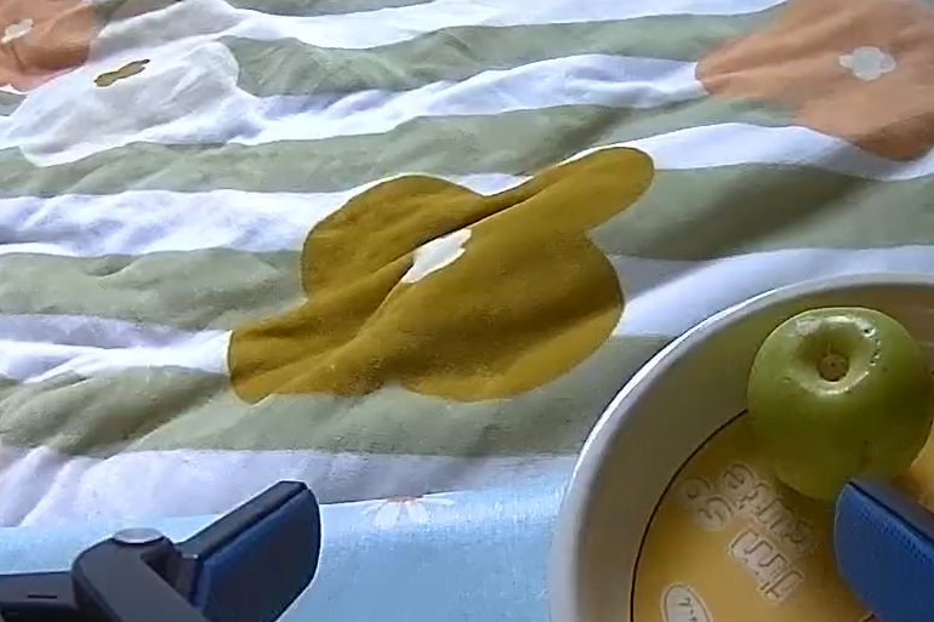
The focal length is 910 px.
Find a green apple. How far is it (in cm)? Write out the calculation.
Location: (843, 386)
Opposite edges: (753, 432), (926, 363)
Size in the image = sqrt((926 - 753)^2 + (432 - 363)^2) = 186 px
Physical size ≈ 5.1 cm
Depth = focal length * physical size / size in the image = 910 * 5.1 / 186 = 25.0 cm
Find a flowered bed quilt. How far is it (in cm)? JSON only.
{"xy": [345, 194], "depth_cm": 67.9}
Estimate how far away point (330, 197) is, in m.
0.681
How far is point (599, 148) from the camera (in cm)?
67.4
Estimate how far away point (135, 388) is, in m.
0.540
